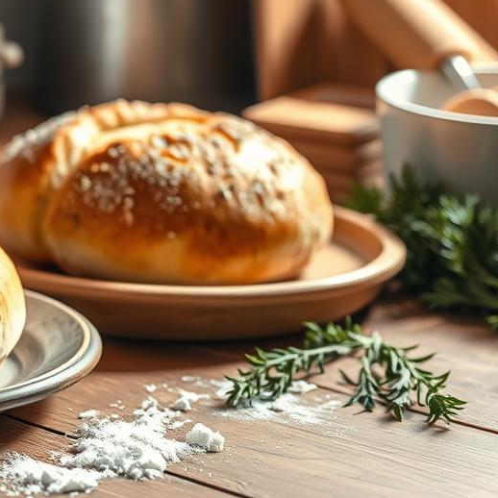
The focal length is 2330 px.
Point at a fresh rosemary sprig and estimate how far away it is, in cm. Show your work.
Position in the image: (368, 381)
Edge pixels: (229, 376), (463, 402)
Apparent span = √((463 − 229)² + (402 − 376)²) = 235 px
Real span ≈ 12.1 cm
Distance = focal length × real span ÷ apparent span = 2330 × 12.1 ÷ 235 = 120.0 cm
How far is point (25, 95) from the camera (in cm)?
191.6
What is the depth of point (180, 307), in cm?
123.8
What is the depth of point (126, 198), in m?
1.261
